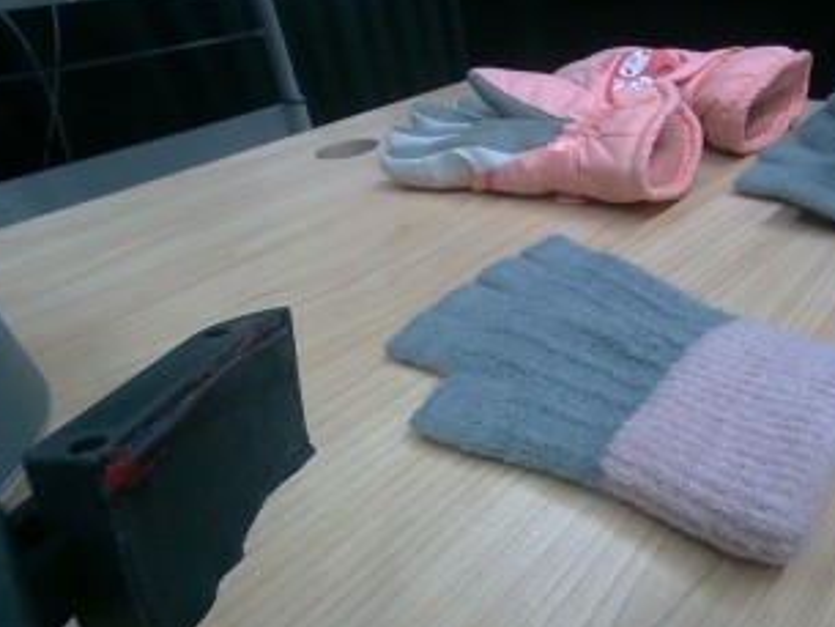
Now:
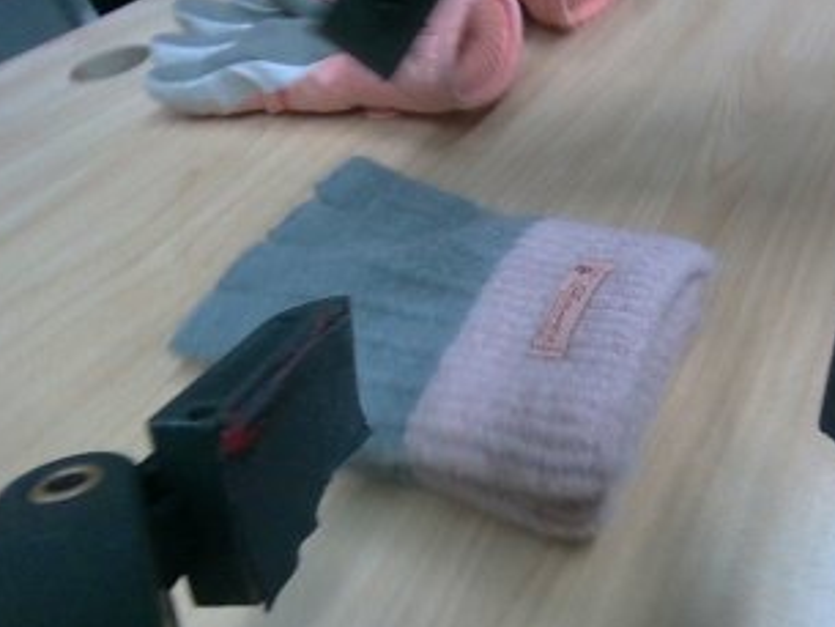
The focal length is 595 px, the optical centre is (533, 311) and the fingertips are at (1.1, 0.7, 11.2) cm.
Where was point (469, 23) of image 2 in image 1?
[661, 134]
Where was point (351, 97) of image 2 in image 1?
[549, 182]
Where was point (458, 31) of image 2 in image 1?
[656, 135]
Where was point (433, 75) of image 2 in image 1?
[629, 167]
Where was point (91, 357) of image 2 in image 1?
[310, 345]
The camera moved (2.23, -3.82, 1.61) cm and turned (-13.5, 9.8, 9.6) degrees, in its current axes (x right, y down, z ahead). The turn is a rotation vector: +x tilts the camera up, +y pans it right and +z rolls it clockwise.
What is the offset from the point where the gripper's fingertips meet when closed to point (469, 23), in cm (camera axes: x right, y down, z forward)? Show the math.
Match in image 1: (661, 134)
Lens distortion: small
Corrected for the turn = (661, 134) rotated by (13.5, -9.8, -9.6) degrees = (519, -41)
Parallax in y = -41 - 23 = -64 px
Pixels from centre = -41 - 311 = -352 px
Depth = (focal length * move down - pixels from centre * move ahead) / parallax = (595 * (-3.82) - (-352) * 1.61) / (-64) = (-2272.9 - (-566.72)) / (-64) = -1706.18 / (-64) = 26.7 cm
Right of the camera = (x - centre x) * depth / focal length = (469 - 533) * 26.7 / 595 = -2.9 cm
Down from the camera = (y - centre y) * depth / focal length = (23 - 311) * 26.7 / 595 = -12.9 cm
From the fingertips = (right, down, depth) - fingertips = (-2.9, -12.9, 26.7) - (1.1, 0.7, 11.2) = (-4.0, -13.6, 15.5) cm
Is that point where the fingertips would close? no
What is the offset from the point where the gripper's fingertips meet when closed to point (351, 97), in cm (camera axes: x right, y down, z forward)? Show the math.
Match in image 1: (549, 182)
Lens distortion: small
Corrected for the turn = (549, 182) rotated by (13.5, -9.8, -9.6) degrees = (407, 30)
Parallax in y = 30 - 97 = -67 px
Pixels from centre = 30 - 311 = -281 px
Depth = (focal length * move down - pixels from centre * move ahead) / parallax = (595 * (-3.82) - (-281) * 1.61) / (-67) = (-2272.9 - (-452.41)) / (-67) = -1820.49 / (-67) = 27.2 cm
Right of the camera = (x - centre x) * depth / focal length = (351 - 533) * 27.2 / 595 = -8.3 cm
Down from the camera = (y - centre y) * depth / focal length = (97 - 311) * 27.2 / 595 = -9.8 cm
From the fingertips = (right, down, depth) - fingertips = (-8.3, -9.8, 27.2) - (1.1, 0.7, 11.2) = (-9.4, -10.5, 16.0) cm
Is that point where the fingertips would close? no
